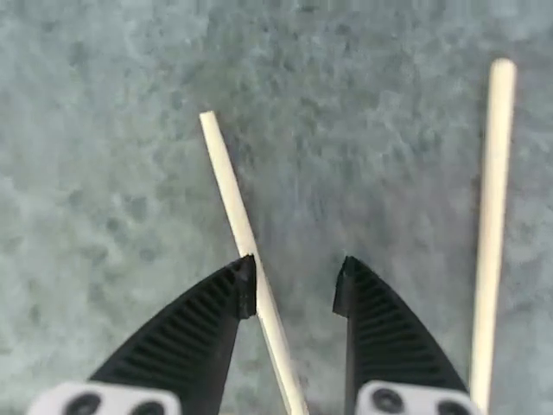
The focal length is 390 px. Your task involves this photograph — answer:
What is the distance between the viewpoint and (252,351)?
0.143 metres

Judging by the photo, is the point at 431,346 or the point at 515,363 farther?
the point at 515,363

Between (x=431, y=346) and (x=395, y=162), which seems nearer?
(x=431, y=346)

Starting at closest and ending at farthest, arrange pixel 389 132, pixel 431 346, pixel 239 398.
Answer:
pixel 431 346, pixel 389 132, pixel 239 398

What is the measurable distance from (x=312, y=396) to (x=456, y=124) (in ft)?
0.354

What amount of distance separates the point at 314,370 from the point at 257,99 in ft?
0.320

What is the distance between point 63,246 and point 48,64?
0.061m

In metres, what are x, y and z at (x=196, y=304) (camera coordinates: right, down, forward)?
(-0.020, 0.027, 0.105)

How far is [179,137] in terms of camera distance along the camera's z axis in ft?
0.399

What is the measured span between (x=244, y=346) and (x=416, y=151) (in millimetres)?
89

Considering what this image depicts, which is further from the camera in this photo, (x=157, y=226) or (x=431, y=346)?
(x=157, y=226)

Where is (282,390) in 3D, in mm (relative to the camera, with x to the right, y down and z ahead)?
(4, 71, 149)

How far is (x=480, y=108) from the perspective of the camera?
0.369ft

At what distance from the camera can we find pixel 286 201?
123 millimetres

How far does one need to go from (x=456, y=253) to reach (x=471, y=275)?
0.037 feet

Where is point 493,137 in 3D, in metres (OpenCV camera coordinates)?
(0.063, -0.019, 0.114)

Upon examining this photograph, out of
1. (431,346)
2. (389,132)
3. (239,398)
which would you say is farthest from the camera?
(239,398)

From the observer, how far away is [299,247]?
12.7cm

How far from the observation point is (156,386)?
7.9cm

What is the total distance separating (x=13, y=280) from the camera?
14.1 cm

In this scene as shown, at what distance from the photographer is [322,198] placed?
0.398ft

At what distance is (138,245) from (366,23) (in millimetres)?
100

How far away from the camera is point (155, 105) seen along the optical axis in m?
0.119
